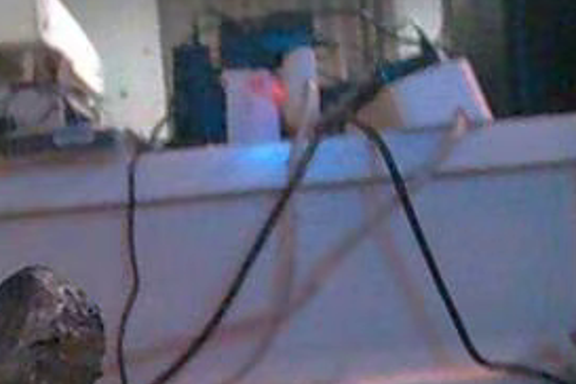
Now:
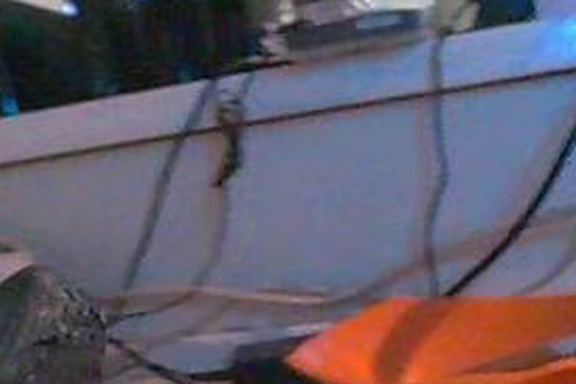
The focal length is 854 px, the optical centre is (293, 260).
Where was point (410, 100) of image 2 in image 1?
[107, 209]
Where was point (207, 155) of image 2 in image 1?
out of view
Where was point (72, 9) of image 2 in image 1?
out of view
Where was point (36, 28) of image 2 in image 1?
out of view
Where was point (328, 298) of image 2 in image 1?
out of view
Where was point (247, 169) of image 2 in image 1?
out of view
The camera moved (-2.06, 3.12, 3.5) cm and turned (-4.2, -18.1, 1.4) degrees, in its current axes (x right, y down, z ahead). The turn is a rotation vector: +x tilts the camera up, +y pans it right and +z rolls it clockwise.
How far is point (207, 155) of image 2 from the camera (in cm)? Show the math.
In image 1: out of view, so can't triangulate
Depth: about 65.1 cm
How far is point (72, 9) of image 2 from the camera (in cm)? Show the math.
In image 1: out of view, so can't triangulate
Depth: about 72.4 cm
